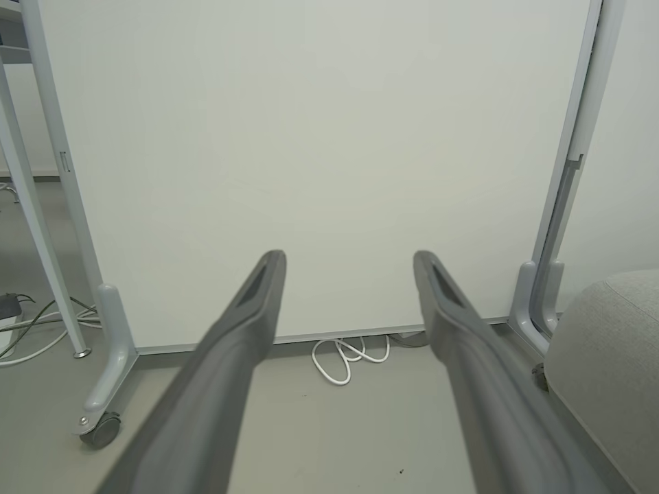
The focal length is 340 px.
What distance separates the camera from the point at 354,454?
62.1 cm

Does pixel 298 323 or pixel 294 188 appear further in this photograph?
pixel 298 323

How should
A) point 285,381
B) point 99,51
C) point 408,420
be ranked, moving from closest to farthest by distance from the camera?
point 99,51
point 408,420
point 285,381

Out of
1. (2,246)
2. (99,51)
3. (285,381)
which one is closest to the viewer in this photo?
(99,51)

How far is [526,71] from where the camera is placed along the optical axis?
606 millimetres

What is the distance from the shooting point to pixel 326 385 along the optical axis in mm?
771

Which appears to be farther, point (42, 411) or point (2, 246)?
point (2, 246)

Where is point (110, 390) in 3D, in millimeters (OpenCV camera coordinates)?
(-428, 281, 689)

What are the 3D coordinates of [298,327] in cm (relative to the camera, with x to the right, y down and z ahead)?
(-7.1, 19.0, 80.6)

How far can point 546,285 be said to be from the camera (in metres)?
0.815

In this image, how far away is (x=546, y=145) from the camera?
66.9 centimetres

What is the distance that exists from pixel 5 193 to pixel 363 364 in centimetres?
283.6

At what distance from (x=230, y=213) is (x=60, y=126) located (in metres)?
0.315

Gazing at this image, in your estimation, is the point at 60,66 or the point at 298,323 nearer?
the point at 60,66

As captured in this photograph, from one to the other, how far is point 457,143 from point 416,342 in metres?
0.518

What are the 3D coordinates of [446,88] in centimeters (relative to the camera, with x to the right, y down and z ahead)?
(22.4, -30.3, 61.2)

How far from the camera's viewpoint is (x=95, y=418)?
0.641 m

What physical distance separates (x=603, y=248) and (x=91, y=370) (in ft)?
4.279

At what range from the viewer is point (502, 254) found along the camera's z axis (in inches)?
30.35

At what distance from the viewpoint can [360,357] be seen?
843 mm

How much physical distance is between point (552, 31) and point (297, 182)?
0.569m

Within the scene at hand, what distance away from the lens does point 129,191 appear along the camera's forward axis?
651mm

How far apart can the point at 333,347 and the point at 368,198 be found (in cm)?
41.7
